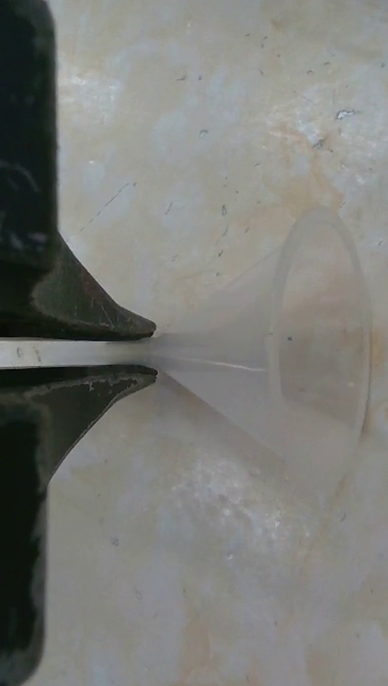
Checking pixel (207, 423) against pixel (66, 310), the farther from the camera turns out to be pixel (207, 423).
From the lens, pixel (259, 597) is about 138 millimetres away.
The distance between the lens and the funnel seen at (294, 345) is 143 millimetres.
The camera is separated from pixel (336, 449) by 136 millimetres.
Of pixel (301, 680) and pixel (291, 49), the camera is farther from pixel (291, 49).
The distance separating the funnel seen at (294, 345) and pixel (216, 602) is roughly 85 millimetres.
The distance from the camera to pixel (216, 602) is 142 millimetres.
